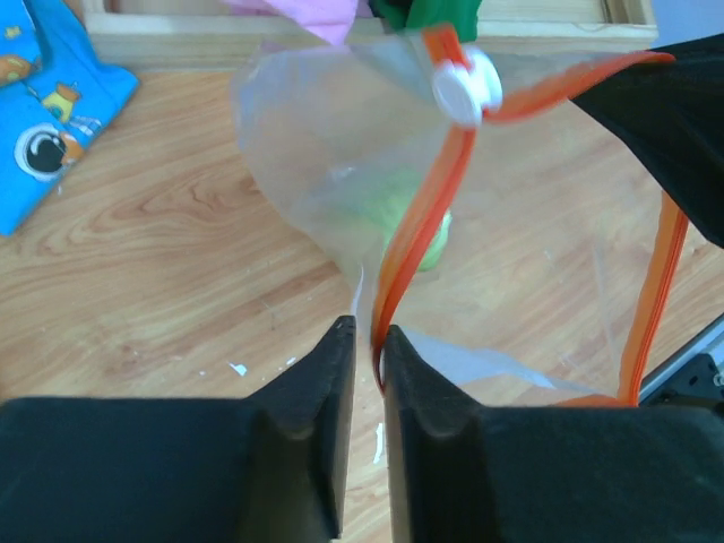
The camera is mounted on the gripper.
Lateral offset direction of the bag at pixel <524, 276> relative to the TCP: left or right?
Looks like right.
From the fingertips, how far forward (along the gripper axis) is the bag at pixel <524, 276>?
That'd be 21.5 cm.
